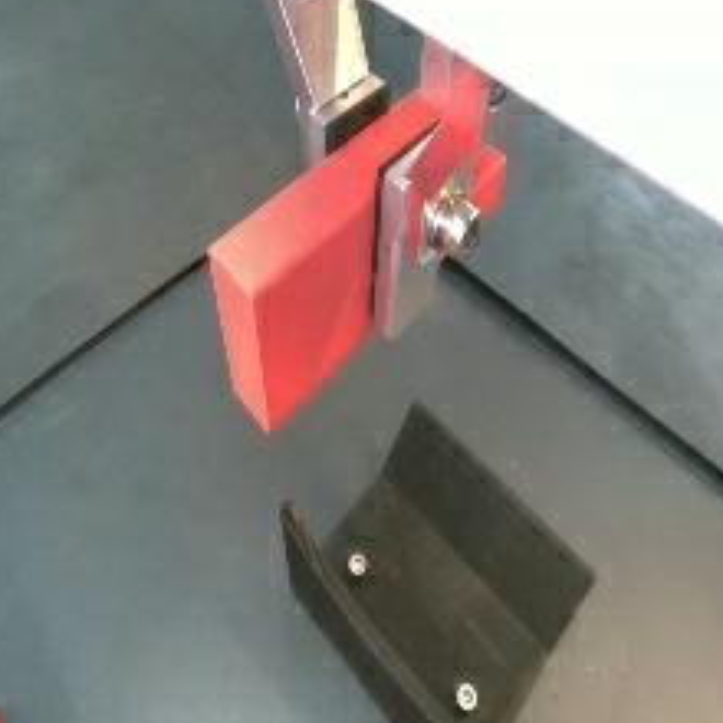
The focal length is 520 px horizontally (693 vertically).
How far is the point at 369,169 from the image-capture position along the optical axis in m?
0.124

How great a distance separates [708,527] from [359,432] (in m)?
0.218

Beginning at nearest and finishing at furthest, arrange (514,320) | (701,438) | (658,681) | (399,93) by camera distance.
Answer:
(658,681)
(701,438)
(514,320)
(399,93)

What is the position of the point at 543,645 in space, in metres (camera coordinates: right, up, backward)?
(0.097, -0.114, -0.273)

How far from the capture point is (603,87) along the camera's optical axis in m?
0.070

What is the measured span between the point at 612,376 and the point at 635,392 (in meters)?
0.016

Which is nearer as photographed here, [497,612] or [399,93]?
[497,612]

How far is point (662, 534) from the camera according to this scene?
1.034 ft

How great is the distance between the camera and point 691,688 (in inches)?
10.72

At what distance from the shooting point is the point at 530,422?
35.3cm

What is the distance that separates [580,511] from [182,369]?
275mm

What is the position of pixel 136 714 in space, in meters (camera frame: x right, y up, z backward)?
(-0.116, -0.137, -0.255)

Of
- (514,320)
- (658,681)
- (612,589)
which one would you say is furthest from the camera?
(514,320)

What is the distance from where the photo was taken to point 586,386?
36.8 centimetres

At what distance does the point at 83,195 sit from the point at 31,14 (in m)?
0.094

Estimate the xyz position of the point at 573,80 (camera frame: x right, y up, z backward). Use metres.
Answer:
(0.029, 0.029, -0.073)

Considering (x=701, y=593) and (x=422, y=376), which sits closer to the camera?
(x=701, y=593)

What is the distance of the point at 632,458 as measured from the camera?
0.341m

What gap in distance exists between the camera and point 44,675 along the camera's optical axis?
0.262m

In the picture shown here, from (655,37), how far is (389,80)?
16.20 inches

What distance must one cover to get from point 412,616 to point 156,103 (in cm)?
33.3

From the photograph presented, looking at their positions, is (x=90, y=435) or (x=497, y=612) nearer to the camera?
(x=497, y=612)

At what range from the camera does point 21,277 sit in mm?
343
